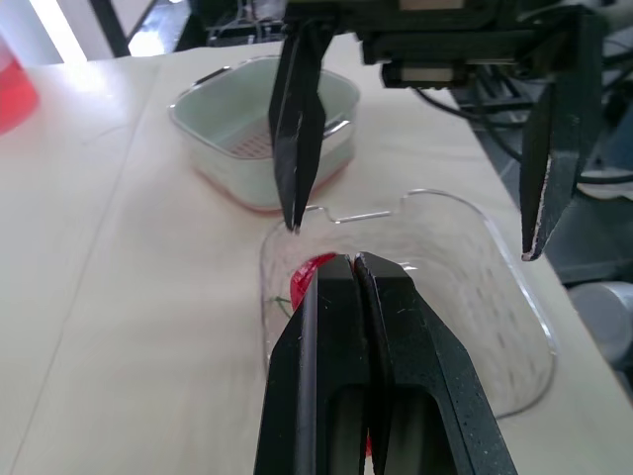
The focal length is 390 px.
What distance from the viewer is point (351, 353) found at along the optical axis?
0.061 meters

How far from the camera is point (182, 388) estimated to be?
0.849 ft

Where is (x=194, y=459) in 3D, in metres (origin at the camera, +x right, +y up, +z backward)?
(-0.074, -0.132, -0.231)

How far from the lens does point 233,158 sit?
0.999 ft

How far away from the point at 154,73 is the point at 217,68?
93 millimetres

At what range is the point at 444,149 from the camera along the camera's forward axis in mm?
407

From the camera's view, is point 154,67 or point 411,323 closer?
point 411,323

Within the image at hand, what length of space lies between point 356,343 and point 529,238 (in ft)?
0.234

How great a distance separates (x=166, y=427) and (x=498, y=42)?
26.9 cm

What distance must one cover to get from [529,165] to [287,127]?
0.078 meters

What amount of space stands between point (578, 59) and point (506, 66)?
0.086ft

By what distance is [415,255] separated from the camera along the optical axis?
0.316 meters

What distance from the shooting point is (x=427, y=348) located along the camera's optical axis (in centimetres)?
6.2

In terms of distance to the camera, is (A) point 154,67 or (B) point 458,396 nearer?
(B) point 458,396

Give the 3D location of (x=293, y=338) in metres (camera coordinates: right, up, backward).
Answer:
(-0.004, -0.017, -0.067)

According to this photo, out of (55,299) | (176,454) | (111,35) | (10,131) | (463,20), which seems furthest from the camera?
(111,35)

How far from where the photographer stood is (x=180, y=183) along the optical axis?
0.397 metres

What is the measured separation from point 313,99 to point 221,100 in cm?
30.1

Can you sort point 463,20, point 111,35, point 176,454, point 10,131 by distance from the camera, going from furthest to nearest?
point 111,35
point 10,131
point 176,454
point 463,20

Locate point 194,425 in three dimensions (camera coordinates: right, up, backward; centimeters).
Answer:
(-7.8, -11.7, -24.4)

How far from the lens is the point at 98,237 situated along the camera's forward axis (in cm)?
35.9

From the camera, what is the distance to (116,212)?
0.379m

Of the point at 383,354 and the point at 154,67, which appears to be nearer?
the point at 383,354
